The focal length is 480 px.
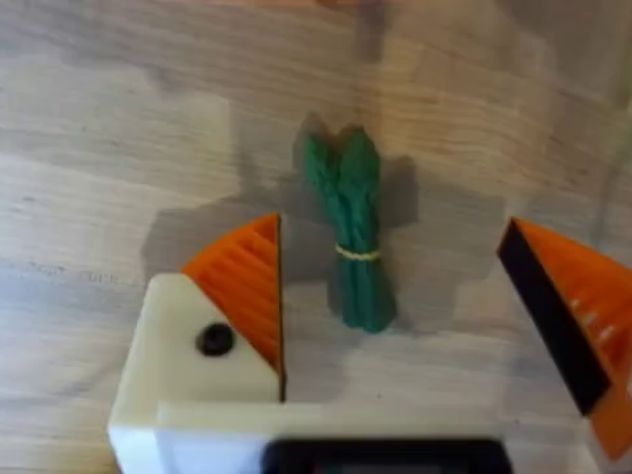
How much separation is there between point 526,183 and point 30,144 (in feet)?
0.815

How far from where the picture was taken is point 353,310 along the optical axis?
9.43 inches

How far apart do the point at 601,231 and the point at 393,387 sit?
6.00 inches

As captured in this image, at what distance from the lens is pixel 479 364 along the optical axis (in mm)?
290

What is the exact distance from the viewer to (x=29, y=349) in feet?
0.698

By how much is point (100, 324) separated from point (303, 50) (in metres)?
0.160

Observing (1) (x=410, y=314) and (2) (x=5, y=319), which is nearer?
(2) (x=5, y=319)

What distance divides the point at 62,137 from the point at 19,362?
0.107 metres

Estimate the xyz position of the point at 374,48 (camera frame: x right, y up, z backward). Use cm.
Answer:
(2.8, 9.0, -23.3)

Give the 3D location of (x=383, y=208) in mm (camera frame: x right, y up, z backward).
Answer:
(35, 15, -251)

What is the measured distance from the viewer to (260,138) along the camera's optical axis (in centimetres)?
22.5

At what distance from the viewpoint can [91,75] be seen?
0.649 ft

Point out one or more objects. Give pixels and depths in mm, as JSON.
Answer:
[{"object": "vegetable", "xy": [352, 231], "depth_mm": 224}]

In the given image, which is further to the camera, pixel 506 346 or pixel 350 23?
pixel 506 346

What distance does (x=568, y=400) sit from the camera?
0.318 m

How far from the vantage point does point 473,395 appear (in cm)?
29.4

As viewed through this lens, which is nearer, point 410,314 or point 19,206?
point 19,206

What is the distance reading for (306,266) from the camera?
0.804 feet
